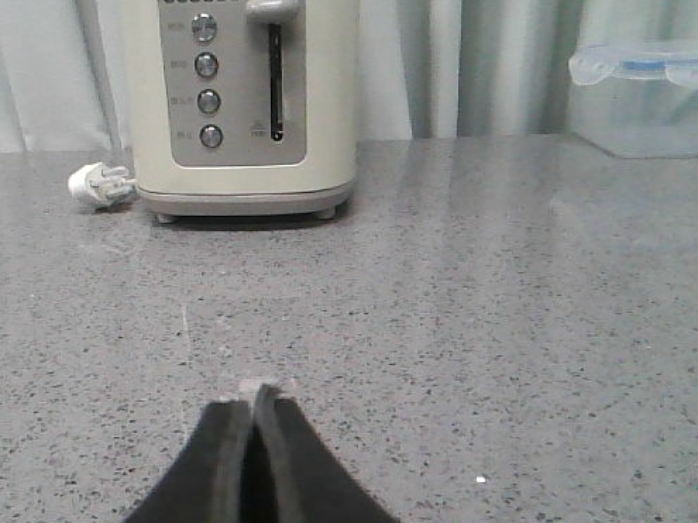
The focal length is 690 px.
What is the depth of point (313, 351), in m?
0.304
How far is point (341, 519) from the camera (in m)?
0.080
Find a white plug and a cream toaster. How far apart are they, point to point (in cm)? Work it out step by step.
White plug: pixel (96, 188), depth ≈ 49.0 cm
Cream toaster: pixel (244, 90), depth ≈ 40.7 cm
Offset in the image plane ≈ 11.5 cm
Depth offset = 49.0 - 40.7 = 8.3 cm
Straight-line distance = sqrt(offset in the image plane^2 + depth offset^2) = sqrt(11.5^2 + 8.3^2) = 14.2 cm
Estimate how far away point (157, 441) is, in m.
0.252
